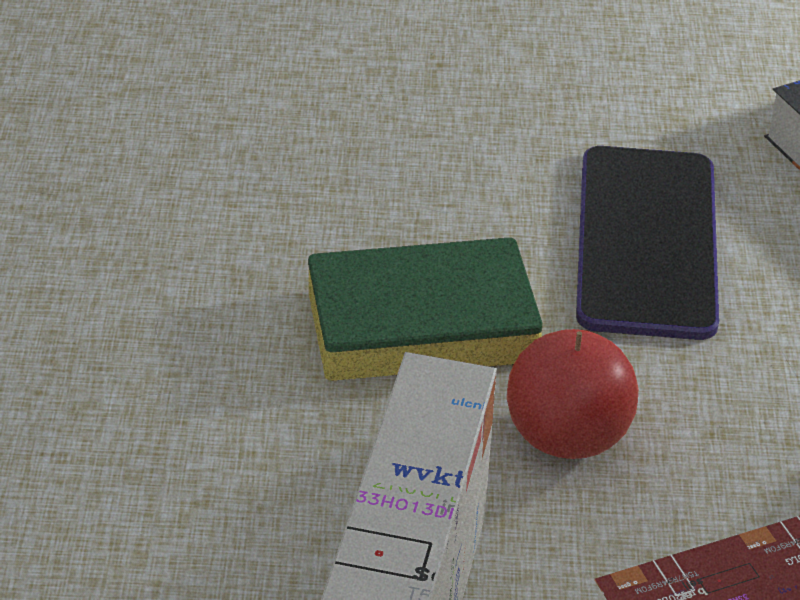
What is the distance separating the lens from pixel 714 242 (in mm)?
1092

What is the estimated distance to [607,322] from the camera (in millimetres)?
1042

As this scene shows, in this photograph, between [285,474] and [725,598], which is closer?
[725,598]

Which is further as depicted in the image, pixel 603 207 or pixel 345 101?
pixel 345 101

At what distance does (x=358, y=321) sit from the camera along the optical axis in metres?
1.010

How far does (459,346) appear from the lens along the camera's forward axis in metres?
1.011

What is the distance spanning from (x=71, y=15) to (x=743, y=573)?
57.5 cm

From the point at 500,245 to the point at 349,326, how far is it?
9.9cm

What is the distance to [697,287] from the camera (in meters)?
1.063

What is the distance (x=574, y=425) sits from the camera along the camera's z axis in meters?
0.944

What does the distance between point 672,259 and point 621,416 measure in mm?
153

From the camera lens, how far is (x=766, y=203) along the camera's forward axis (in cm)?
113.0

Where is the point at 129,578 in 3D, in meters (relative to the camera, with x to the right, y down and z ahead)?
(-0.120, 0.123, 0.917)

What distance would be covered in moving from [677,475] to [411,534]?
0.204m

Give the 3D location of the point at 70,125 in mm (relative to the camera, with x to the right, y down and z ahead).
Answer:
(-185, -98, 1166)

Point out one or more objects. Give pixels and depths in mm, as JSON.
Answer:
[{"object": "phone", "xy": [647, 244], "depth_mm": 1088}]

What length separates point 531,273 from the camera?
1081 mm

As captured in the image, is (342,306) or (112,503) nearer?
(112,503)
